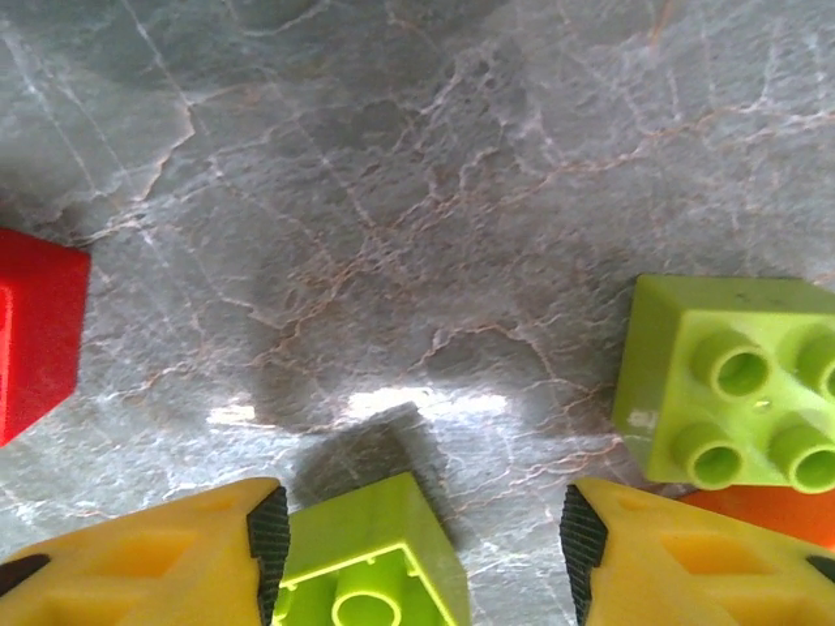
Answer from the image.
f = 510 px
(1) Starting from the centre of the picture, which direction leads toward the lime brick at (726, 397), left or right?
Solution: right
(2) After a horizontal flip of this frame, like a selfie preview, where would the lime brick at (726, 397) appear: right or left?
Solution: left
